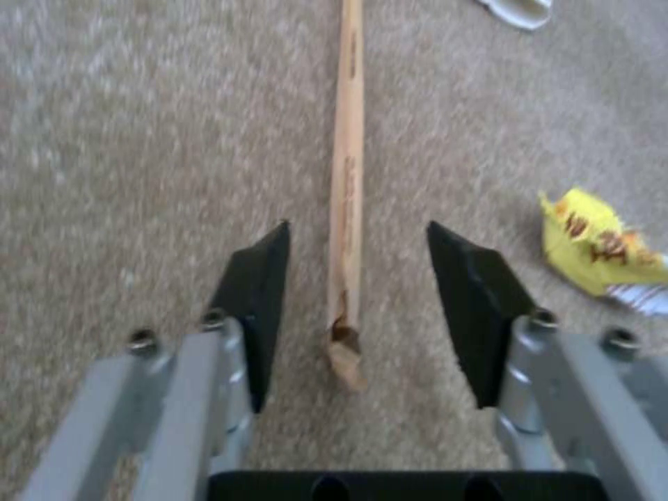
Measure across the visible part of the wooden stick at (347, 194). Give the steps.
Real size: about 1.6 cm
Opposite edges: (330, 194), (362, 194)
Apparent size = 362 - 330 = 32 px
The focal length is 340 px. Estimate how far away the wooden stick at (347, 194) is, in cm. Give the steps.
Depth = focal length * real size / apparent size = 340 * 1.6 / 32 = 17.0 cm
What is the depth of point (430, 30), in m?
0.287
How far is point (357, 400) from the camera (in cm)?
14.4
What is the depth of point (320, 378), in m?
0.143
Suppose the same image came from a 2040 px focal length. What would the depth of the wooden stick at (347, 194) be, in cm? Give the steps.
Depth = focal length * real size / apparent size = 2040 * 1.6 / 32 = 102.0 cm
